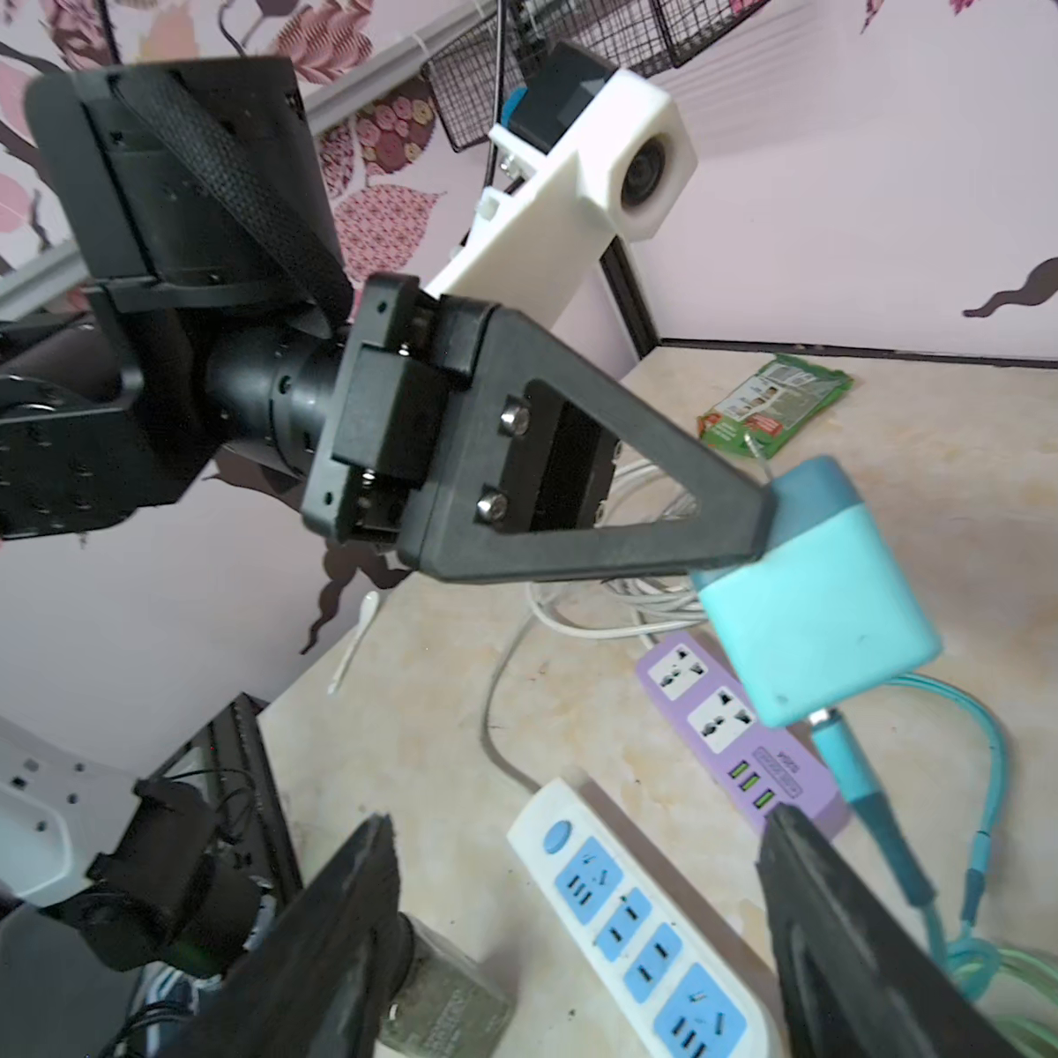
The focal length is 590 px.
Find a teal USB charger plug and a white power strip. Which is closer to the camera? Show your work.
Teal USB charger plug: at (816, 614), depth ≈ 12.5 cm
White power strip: at (693, 1011), depth ≈ 28.1 cm
Compare the depths: 12.5 < 28.1
Closer to the camera: teal USB charger plug
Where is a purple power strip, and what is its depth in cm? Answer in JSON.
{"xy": [770, 773], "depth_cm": 34.2}
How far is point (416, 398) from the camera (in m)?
0.144
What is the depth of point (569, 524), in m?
0.177
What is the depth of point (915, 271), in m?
0.593
